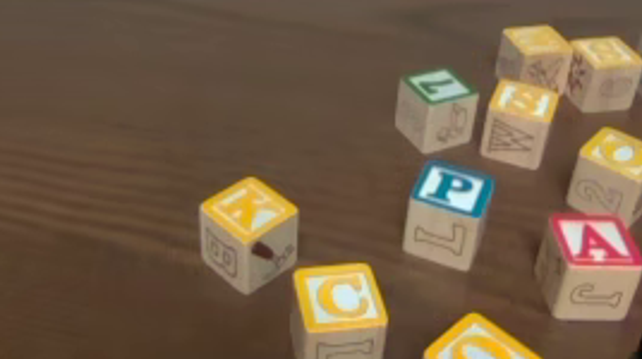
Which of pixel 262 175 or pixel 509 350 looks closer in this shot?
pixel 509 350

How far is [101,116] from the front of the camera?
16.50 inches

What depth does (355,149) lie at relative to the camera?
405mm

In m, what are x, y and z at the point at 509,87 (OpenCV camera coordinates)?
(0.094, -0.048, 0.402)

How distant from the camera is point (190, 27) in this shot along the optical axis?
50.0 cm

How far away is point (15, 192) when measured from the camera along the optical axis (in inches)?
14.38

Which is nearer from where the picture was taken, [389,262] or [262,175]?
[389,262]

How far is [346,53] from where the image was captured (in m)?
0.483

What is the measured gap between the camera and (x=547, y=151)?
0.413m

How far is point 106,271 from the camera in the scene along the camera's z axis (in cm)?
32.9

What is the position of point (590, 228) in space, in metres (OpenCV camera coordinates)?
(0.106, 0.018, 0.323)

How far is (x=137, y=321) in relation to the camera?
1.018ft

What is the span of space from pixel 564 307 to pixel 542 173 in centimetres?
9.5

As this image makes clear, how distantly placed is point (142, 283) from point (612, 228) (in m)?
0.191

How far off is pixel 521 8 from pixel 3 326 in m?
0.395

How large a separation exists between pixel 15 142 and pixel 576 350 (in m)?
0.281

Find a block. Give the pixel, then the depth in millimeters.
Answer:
[595,259], 309 millimeters
